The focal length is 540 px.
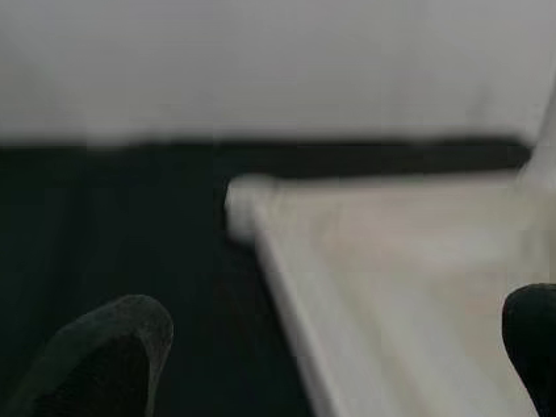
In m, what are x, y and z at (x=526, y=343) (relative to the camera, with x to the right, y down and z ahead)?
(0.043, 0.023, 0.088)

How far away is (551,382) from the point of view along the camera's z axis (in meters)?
0.081

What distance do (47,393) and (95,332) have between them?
14 millimetres

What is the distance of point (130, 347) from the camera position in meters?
0.083

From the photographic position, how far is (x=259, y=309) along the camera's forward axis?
1.372 ft

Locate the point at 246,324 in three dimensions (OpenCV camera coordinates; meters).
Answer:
(-0.024, 0.087, 0.400)

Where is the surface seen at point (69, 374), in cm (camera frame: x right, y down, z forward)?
(-2.8, 2.3, 7.2)

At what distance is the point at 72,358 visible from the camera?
0.075 metres

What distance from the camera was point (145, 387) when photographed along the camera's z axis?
0.280ft

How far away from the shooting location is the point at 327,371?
32.6 cm

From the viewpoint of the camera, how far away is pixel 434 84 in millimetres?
781

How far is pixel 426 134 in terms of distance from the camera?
0.812 metres

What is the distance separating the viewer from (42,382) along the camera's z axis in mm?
71
